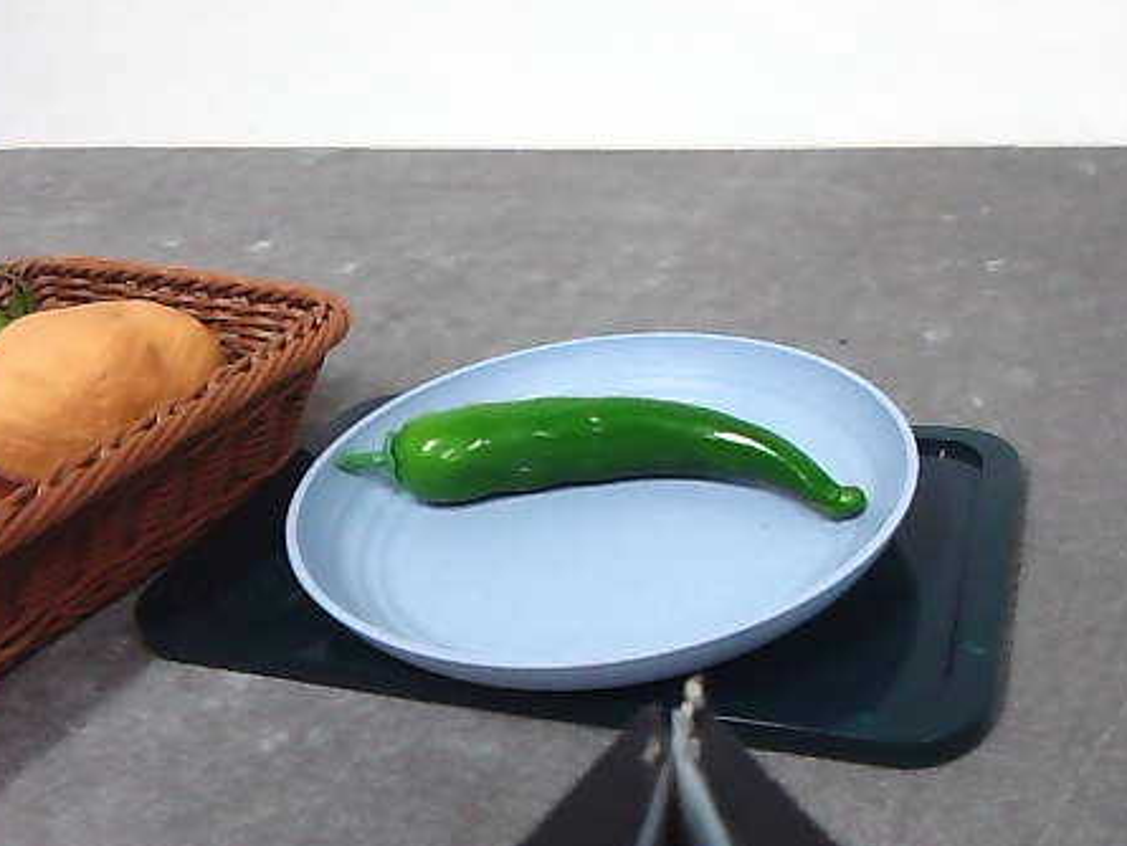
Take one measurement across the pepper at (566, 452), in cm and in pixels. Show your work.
Actual size ≈ 14.5 cm
Edges: (381, 446), (811, 460)
Apparent size = √((811 − 381)² + (460 − 446)²) = 430 px
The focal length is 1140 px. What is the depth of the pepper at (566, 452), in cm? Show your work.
Distance = focal length × actual size / apparent size = 1140 × 14.5 / 430 = 38.4 cm
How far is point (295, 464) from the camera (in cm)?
44.1
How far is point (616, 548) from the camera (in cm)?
37.0
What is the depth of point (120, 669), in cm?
34.7
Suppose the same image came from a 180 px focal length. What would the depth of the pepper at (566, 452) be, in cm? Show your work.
Distance = focal length × actual size / apparent size = 180 × 14.5 / 430 = 6.1 cm
